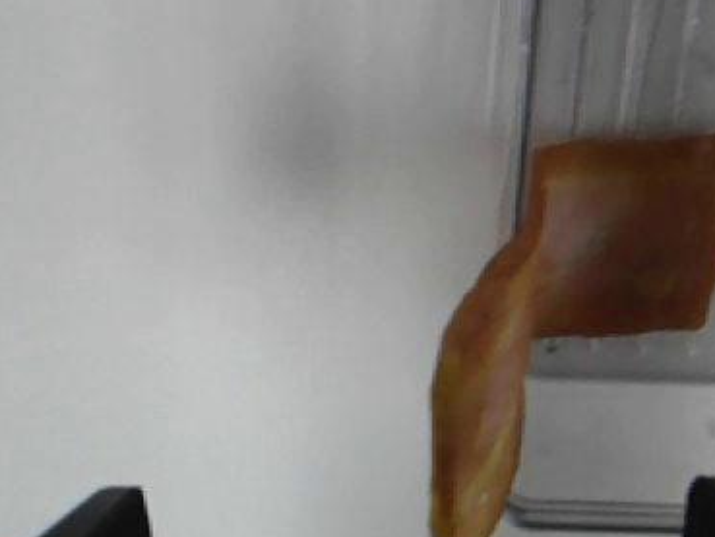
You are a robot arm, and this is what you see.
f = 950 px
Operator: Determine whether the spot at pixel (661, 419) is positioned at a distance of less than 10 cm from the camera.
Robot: no
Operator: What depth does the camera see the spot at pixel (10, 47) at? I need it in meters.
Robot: 0.203 m
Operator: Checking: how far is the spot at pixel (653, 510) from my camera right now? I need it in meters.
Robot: 0.228 m
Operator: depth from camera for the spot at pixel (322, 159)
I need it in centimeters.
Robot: 20.6 cm
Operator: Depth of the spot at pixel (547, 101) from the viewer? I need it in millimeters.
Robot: 199 mm
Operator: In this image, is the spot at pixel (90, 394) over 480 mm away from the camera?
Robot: no
